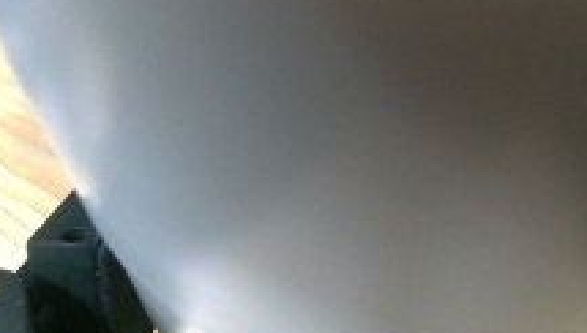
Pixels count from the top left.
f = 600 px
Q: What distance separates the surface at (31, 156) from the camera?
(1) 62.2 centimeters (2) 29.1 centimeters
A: 2
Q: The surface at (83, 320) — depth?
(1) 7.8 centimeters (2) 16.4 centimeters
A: 1
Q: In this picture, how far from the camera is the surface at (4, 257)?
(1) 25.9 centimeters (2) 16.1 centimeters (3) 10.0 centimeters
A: 1
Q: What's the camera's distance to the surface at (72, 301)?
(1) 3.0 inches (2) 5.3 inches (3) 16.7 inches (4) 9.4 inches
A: 1
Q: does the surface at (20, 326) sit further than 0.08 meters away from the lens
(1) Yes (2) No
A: 2
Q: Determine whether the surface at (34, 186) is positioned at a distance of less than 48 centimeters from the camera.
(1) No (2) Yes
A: 2
